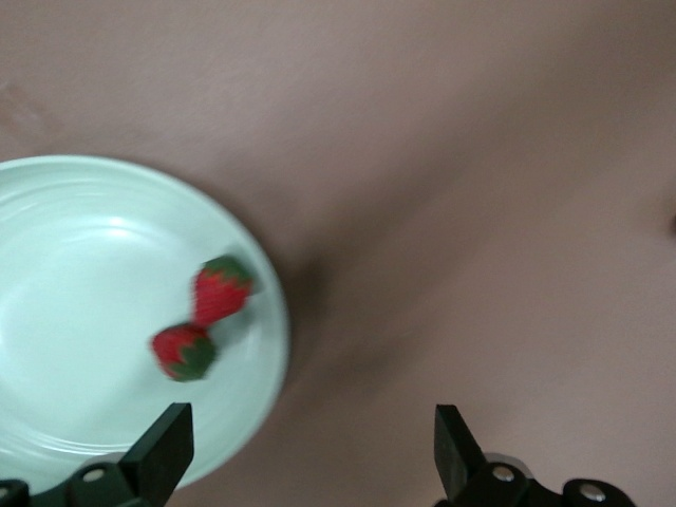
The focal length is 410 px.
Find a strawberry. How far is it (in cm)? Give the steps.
Location: (224, 282)
Opposite edges: (221, 317), (223, 255)
Apparent span = sqrt((223 - 221)^2 + (317 - 255)^2) = 62 px
Physical span: about 3.4 cm
Distance from the camera = focal length * physical span / apparent span = 410 * 3.4 / 62 = 22.5 cm
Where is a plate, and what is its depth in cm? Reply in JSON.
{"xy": [107, 238], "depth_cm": 22.1}
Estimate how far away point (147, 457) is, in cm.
11.5
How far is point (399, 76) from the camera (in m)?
0.23
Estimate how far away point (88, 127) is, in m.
0.21
